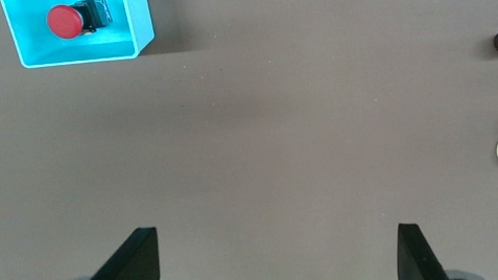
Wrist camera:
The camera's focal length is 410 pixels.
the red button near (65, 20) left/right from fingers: left by 259 mm
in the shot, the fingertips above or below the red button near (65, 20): below
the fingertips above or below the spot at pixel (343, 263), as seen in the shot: above
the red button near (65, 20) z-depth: 449 mm
